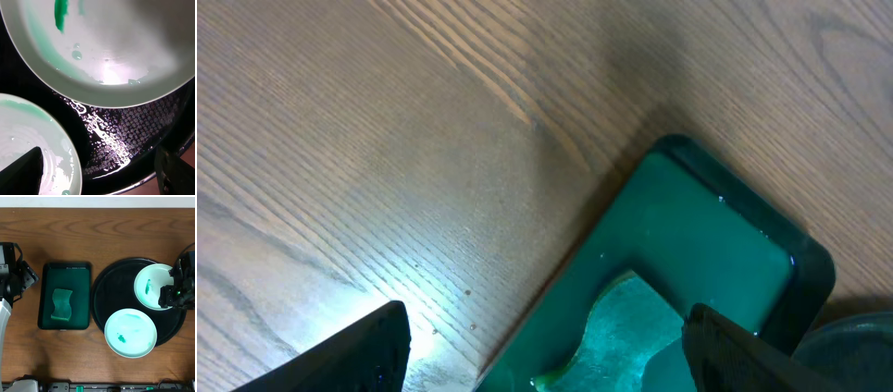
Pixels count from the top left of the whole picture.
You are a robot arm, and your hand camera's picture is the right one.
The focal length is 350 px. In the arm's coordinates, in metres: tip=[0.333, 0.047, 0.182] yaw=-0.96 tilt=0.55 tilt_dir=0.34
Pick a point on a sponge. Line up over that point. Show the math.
Sponge: at (625, 334)
Spot straight below the gripper: (508, 254)
Gap right in the image ≈ 0.087 m
Gap up in the image ≈ -0.057 m
Image right, in the arm's axes = (cos(yaw), sin(yaw)) = (cos(-0.96), sin(-0.96)) = (0.574, -0.819)
Image up, in the arm's axes = (-sin(yaw), cos(yaw)) = (0.819, 0.574)
Move = gap right · image right + gap up · image up = 0.087 · (0.574, -0.819) + (-0.057) · (0.819, 0.574) = (0.003, -0.104) m
New position = tip + move = (0.333, 0.047) + (0.003, -0.104) = (0.336, -0.057) m
Length of the move = √(0.003² + (-0.104)²) = 0.104 m
Lined up before moving (within 0.02 m)? 0.104 ≥ 0.02, so no
